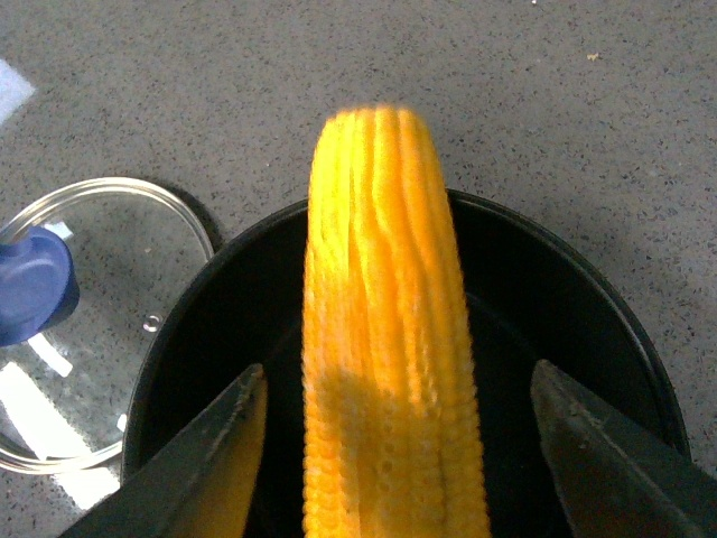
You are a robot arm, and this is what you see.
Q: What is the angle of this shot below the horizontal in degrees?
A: 69
